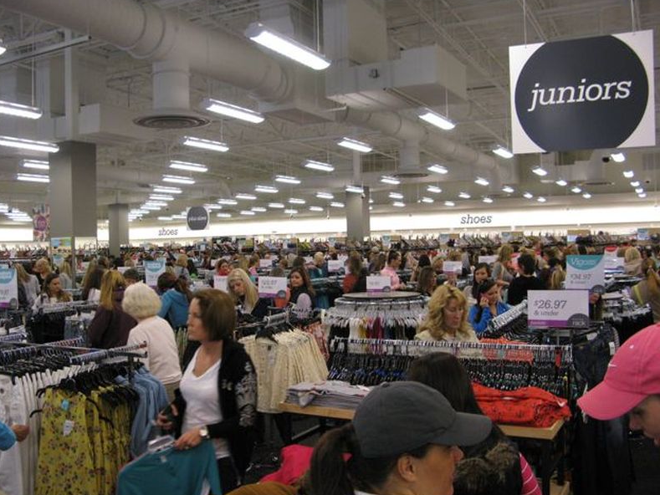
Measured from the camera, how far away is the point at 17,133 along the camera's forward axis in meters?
14.2

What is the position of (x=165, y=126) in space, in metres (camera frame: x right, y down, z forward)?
(-2.75, -2.02, 10.68)

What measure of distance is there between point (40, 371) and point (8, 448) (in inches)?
28.8

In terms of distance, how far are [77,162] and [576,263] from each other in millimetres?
10711

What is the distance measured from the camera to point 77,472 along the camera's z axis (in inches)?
139

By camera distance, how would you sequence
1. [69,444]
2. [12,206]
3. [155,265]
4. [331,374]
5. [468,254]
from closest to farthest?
[69,444]
[331,374]
[155,265]
[468,254]
[12,206]

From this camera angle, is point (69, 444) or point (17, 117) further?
point (17, 117)

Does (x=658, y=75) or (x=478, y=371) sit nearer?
(x=478, y=371)

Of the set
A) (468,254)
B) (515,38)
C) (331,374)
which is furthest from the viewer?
(468,254)

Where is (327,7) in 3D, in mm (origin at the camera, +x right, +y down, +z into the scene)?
(-41, -3875, 10300)

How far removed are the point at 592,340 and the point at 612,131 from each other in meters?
1.69

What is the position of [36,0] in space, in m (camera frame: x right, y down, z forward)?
(-3.35, -2.82, 7.29)

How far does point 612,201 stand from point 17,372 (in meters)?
32.6

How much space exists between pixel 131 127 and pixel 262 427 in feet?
34.6

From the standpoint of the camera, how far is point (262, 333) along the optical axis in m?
4.77

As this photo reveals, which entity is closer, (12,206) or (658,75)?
(658,75)

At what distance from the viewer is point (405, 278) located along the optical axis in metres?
12.4

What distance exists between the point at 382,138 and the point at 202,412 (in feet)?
68.3

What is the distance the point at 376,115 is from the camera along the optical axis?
14683 mm

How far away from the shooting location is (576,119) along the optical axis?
17.2 feet

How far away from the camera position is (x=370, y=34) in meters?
10.8

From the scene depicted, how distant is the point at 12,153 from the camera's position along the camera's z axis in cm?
1505

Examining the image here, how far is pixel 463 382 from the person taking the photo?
248 centimetres
